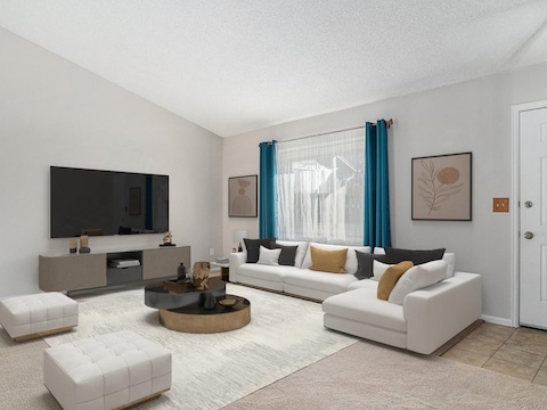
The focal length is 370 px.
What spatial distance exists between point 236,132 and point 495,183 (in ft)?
14.6

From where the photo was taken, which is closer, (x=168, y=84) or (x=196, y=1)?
(x=196, y=1)

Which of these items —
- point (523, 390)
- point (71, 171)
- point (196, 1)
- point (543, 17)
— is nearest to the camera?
point (523, 390)

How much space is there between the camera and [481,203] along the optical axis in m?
4.11

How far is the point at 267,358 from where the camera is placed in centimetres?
298

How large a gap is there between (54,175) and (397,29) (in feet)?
15.0

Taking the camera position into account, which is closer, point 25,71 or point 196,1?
point 196,1

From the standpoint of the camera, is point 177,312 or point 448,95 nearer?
point 177,312

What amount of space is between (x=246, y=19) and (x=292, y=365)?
3288 mm

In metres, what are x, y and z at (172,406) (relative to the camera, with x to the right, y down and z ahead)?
(-0.62, 1.23, 2.25)

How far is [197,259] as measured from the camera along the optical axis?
6754mm

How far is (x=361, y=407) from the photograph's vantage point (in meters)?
2.24

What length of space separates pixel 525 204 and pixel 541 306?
1045 millimetres

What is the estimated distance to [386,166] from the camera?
484cm

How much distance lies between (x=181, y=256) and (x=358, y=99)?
360 centimetres

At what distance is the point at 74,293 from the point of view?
17.2ft

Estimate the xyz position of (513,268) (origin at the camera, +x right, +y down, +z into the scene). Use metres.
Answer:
(2.51, 0.66, 3.88)

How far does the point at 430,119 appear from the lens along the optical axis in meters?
4.52

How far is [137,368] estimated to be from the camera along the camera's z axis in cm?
218

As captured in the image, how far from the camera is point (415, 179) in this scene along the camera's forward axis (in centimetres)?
460

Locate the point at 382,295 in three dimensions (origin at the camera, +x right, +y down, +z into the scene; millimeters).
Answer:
(1007, 840, 3430)

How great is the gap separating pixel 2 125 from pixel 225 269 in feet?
11.9

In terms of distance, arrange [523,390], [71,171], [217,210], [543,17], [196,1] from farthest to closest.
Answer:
[217,210] > [71,171] > [196,1] > [543,17] > [523,390]
